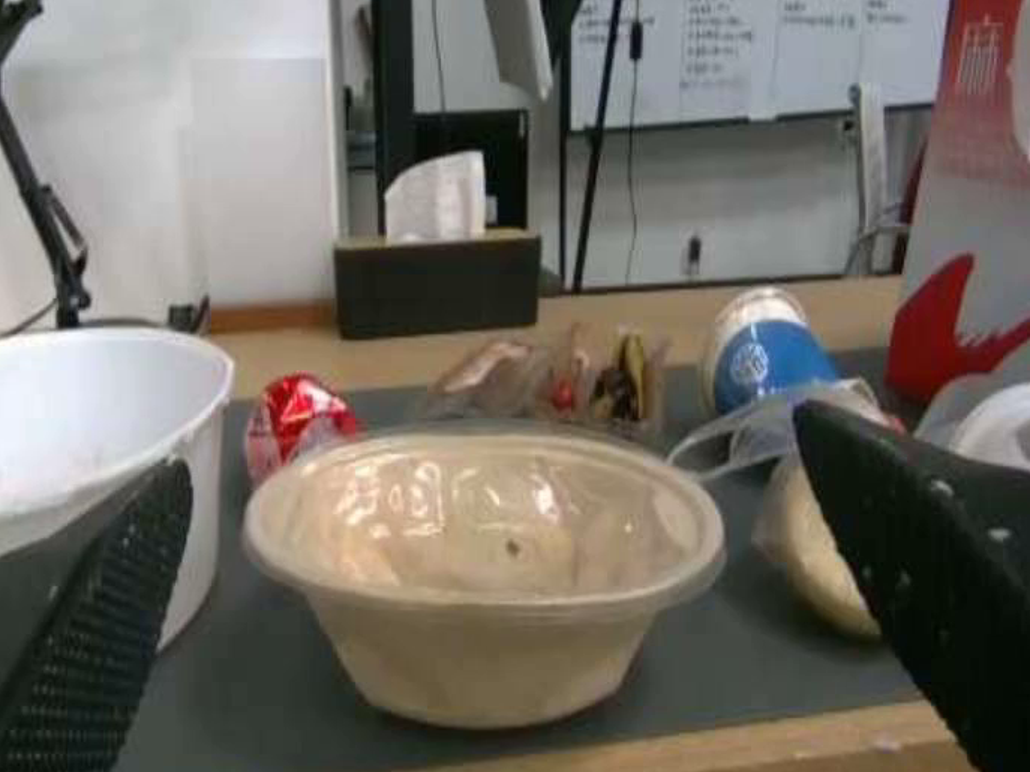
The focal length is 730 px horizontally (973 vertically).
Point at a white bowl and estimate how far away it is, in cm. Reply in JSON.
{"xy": [489, 571], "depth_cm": 36.8}
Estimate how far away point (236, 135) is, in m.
0.80
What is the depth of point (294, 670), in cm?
35.0
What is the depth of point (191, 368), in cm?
45.2
